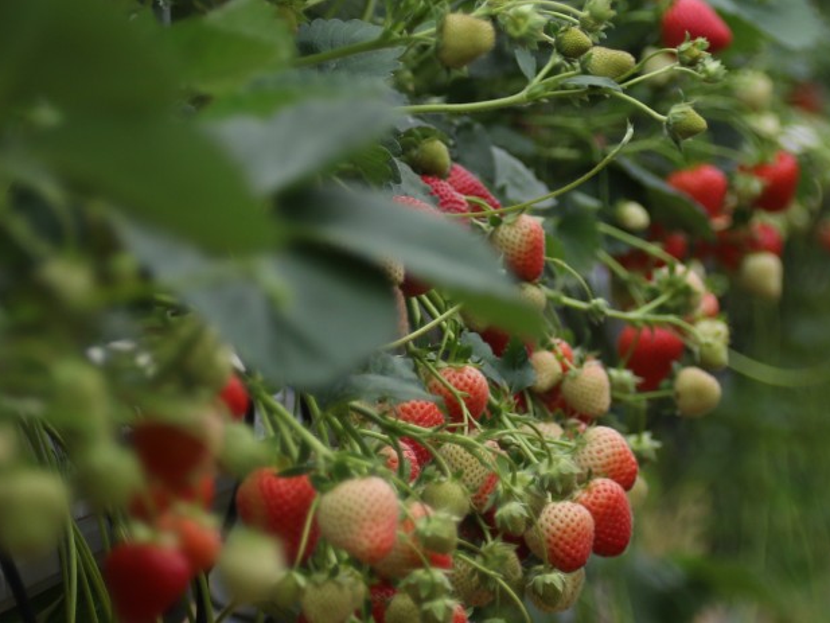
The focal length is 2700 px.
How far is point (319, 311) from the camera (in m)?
0.721
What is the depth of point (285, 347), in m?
0.718
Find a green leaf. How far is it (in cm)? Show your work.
Position in the image: (280, 306)
Edge pixels: (131, 252), (396, 338)
Size in the image = √((396 - 131)² + (338 - 252)²) = 279 px
Real size ≈ 7.4 cm
Distance from the camera = focal length · real size / size in the image = 2700 · 7.4 / 279 = 71.6 cm
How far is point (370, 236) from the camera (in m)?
0.716
